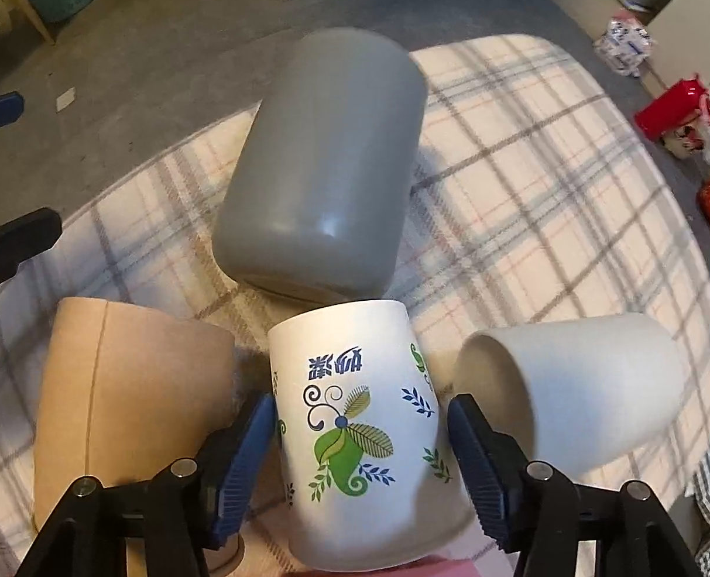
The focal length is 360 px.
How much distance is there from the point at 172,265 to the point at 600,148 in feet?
0.955

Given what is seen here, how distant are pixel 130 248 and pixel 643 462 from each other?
0.341m

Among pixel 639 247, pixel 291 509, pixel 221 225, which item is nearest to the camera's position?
pixel 291 509

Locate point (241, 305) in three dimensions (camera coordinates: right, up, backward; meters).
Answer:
(-0.052, -0.008, -0.160)

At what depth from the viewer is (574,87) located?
22.0 cm

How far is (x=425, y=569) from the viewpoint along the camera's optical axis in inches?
4.86

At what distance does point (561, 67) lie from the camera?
0.224m

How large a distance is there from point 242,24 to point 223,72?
0.223 m

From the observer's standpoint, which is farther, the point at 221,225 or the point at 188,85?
the point at 188,85

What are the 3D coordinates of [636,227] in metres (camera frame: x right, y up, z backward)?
(0.201, 0.046, -0.199)

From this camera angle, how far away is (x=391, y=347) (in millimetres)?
107

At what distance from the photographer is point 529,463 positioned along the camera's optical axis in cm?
7.3

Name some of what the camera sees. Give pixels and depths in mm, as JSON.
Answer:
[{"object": "leaf-printed cup", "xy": [363, 432], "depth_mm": 93}, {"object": "white cup", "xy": [573, 386], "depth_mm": 102}, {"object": "grey cup", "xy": [321, 169], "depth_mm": 107}, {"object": "brown cup", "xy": [128, 398], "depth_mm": 82}]

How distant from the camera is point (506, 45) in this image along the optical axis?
219mm

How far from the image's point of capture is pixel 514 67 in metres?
0.213

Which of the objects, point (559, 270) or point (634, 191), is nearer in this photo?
point (559, 270)

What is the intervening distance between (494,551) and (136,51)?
129.4 cm

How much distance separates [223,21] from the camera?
811 millimetres
